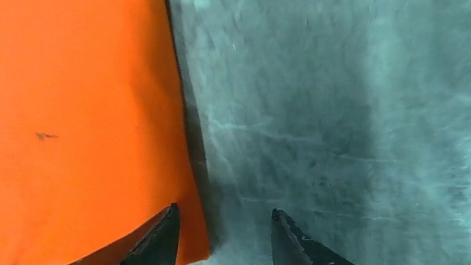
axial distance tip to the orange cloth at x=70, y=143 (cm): 4.3
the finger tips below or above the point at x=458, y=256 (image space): above
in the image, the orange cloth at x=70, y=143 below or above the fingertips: above
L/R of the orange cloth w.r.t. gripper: left
